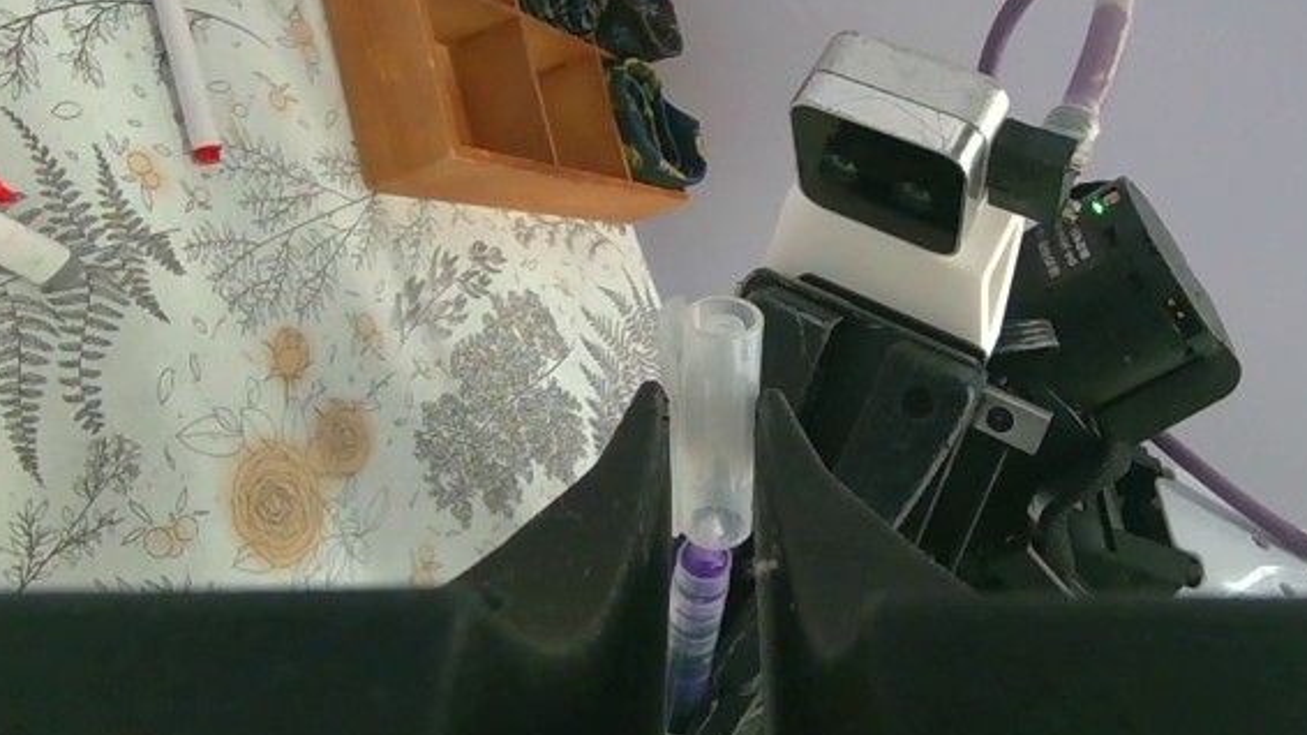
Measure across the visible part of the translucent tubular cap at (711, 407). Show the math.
Real size ≈ 3.7 cm
Endpoints: (711, 299), (711, 548)
Apparent size = 548 - 299 = 249 px
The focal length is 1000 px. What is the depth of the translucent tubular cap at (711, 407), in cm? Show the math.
Depth = focal length * real size / apparent size = 1000 * 3.7 / 249 = 14.9 cm
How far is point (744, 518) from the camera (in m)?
0.145
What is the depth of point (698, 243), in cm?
74.0
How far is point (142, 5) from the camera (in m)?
0.350
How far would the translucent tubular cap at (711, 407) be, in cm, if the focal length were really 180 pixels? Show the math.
Depth = focal length * real size / apparent size = 180 * 3.7 / 249 = 2.7 cm
